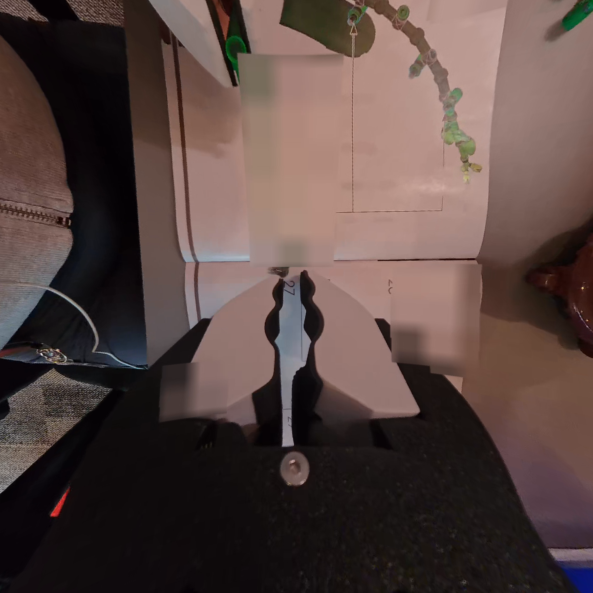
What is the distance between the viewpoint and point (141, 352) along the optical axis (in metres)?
0.296

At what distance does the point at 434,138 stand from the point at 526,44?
0.063 meters

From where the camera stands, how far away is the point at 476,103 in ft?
0.446

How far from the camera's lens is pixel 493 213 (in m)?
0.147

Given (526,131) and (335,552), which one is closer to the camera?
(335,552)

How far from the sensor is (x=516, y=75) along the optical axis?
0.134 m

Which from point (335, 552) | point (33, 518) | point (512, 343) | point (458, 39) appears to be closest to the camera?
point (335, 552)

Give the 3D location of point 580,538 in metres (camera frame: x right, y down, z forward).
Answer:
(0.218, 0.186, 0.191)

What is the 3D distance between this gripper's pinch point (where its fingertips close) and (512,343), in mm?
149

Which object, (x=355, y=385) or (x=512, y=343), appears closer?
(x=355, y=385)

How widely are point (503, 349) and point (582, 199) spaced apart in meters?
0.099

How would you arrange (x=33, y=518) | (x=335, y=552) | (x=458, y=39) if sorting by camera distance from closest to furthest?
(x=335, y=552)
(x=458, y=39)
(x=33, y=518)

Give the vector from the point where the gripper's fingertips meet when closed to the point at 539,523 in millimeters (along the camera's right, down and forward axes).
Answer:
(185, 182, 45)

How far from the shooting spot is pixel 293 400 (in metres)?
0.162

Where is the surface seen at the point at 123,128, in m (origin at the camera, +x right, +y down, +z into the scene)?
(-0.164, -0.159, 0.236)

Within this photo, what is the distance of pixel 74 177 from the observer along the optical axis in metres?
0.199

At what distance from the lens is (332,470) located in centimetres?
4.9

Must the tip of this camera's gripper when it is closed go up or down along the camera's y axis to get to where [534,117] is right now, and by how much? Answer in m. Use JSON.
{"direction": "up", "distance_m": 0.089}

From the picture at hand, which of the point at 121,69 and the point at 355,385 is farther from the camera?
the point at 121,69

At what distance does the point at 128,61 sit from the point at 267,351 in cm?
16.8

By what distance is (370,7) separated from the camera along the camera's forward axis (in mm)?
127

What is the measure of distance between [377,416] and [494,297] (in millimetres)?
143

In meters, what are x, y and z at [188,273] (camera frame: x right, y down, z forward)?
(-0.065, -0.014, 0.150)

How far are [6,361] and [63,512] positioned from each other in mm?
499

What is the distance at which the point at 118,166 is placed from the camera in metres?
0.237

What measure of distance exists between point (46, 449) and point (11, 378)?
35.07 inches

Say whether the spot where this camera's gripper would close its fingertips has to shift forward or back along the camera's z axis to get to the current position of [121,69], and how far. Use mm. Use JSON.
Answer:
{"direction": "forward", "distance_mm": 93}
